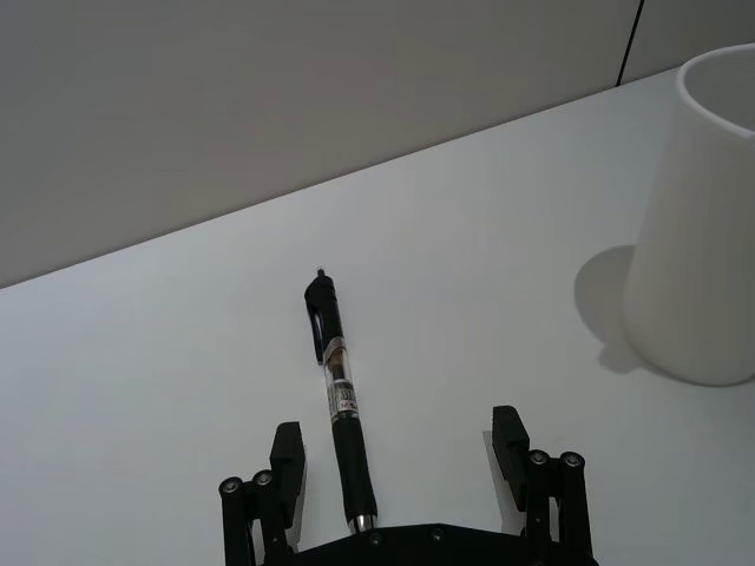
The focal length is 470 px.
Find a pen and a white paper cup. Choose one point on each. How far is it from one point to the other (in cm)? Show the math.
Pen: pixel (360, 506), depth ≈ 16.9 cm
White paper cup: pixel (690, 282), depth ≈ 16.7 cm
Difference across the image ≈ 14.5 cm
Depth difference = 16.9 - 16.7 = 0.2 cm
Straight-line distance = √(difference across the image² + depth difference²) = √(14.5² + 0.2²) = 14.5 cm
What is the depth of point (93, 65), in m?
0.218
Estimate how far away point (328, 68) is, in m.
0.274
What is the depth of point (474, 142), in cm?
34.6
